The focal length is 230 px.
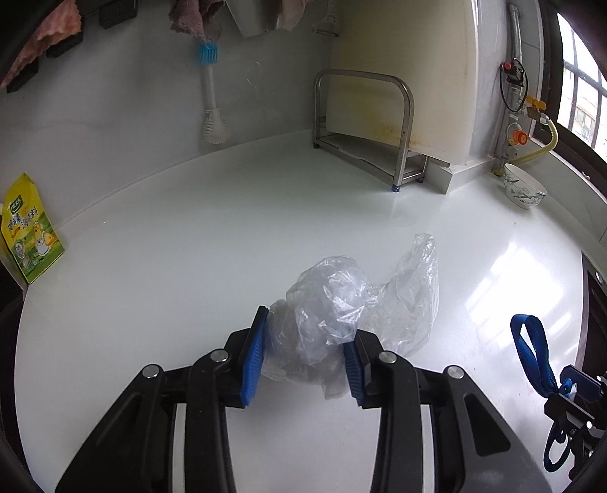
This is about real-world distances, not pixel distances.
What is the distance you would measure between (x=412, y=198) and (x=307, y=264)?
203 mm

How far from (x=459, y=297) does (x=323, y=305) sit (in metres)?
0.178

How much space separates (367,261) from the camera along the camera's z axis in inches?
8.85

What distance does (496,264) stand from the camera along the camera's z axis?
216mm

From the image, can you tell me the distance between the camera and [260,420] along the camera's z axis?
0.125 m

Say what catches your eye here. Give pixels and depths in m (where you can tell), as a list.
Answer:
- bottle brush (211, 94): 0.286 m
- patterned bowl (523, 189)
- yellow-green carton (30, 235)
- white countertop (189, 247): 0.245 m
- steel rack (364, 128): 0.324 m
- crumpled clear plastic bag (341, 303)

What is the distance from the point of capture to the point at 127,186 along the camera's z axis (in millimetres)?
296

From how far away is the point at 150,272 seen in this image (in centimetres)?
21.8

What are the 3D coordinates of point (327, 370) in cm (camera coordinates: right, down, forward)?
(1.0, 4.9, 9.0)

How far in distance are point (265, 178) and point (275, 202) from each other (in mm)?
79

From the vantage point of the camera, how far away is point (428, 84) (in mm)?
200

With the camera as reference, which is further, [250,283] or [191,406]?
[250,283]

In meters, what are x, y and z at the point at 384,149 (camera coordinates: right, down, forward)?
(0.138, -0.178, 0.351)

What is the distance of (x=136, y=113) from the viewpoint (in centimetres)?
23.7

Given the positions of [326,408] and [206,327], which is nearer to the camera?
[326,408]

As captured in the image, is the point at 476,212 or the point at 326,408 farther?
the point at 476,212

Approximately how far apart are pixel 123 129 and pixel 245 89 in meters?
0.213

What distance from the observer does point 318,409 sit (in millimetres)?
132
